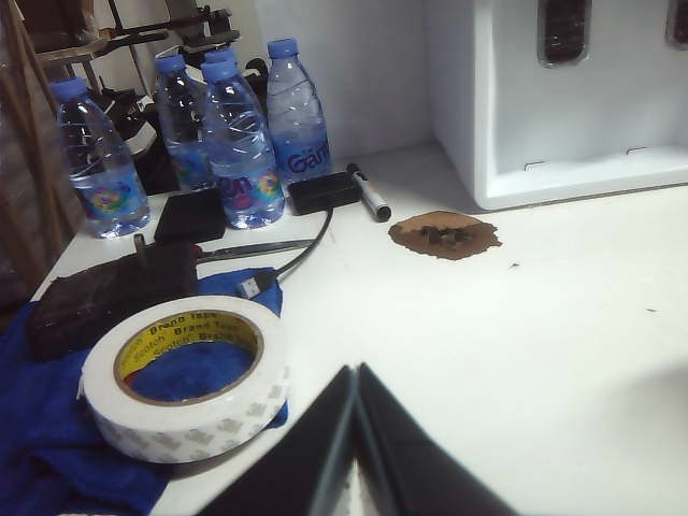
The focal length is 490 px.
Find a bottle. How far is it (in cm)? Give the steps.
Position in the image: (103, 176)
Edge pixels: (67, 80), (125, 234)
Apparent size = √((125 - 67)² + (234 - 80)²) = 165 px
Physical size ≈ 15.8 cm
Depth = focal length · physical size / apparent size = 490 · 15.8 / 165 = 46.9 cm
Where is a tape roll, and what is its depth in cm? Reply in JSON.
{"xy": [197, 429], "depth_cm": 24.2}
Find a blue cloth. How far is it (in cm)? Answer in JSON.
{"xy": [58, 467], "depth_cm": 24.6}
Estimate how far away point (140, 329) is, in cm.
30.2
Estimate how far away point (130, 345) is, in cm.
29.1
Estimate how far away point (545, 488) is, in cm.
23.9
